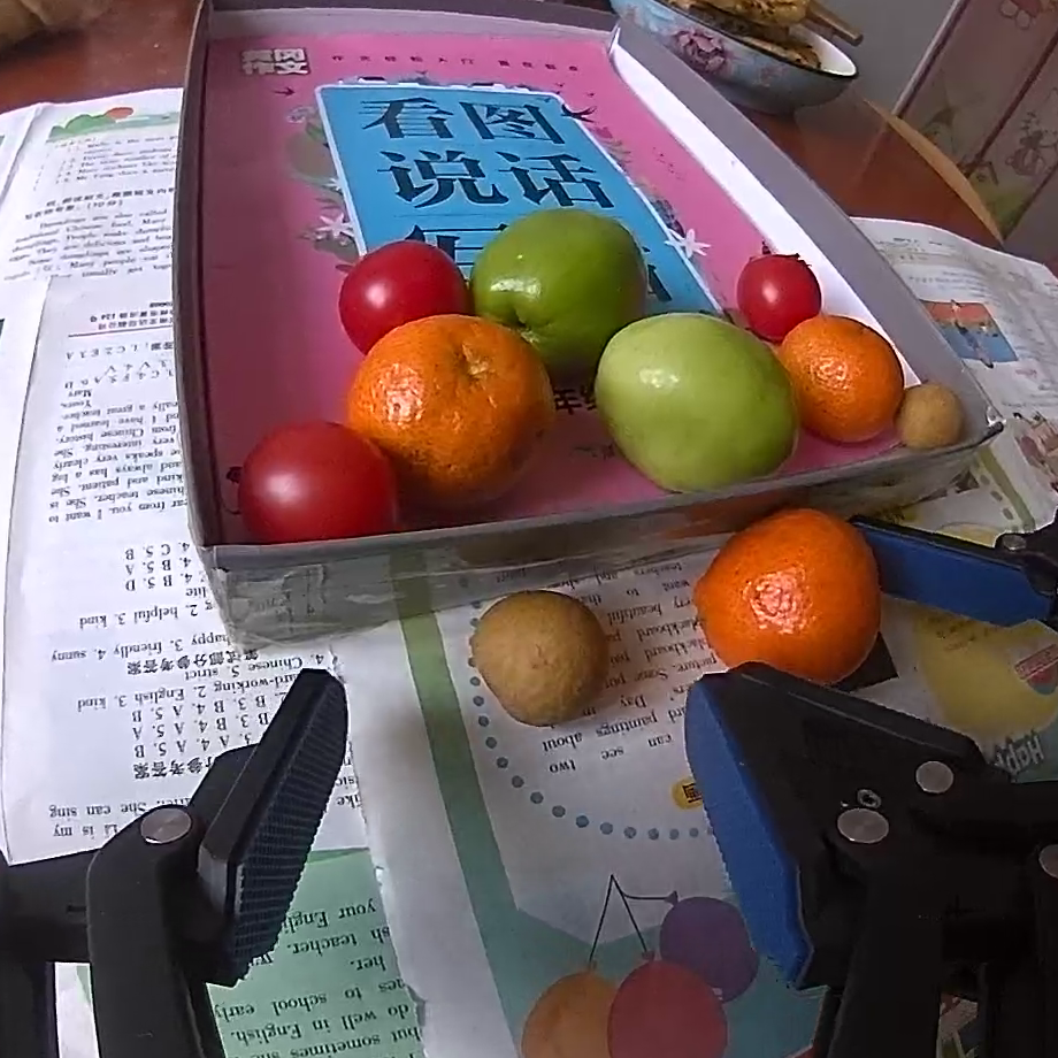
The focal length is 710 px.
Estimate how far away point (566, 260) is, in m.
0.162
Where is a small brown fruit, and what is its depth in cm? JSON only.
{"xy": [539, 646], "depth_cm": 13.2}
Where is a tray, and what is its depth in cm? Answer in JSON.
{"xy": [349, 116], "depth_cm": 24.7}
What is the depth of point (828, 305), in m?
0.249
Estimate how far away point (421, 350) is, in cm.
13.4
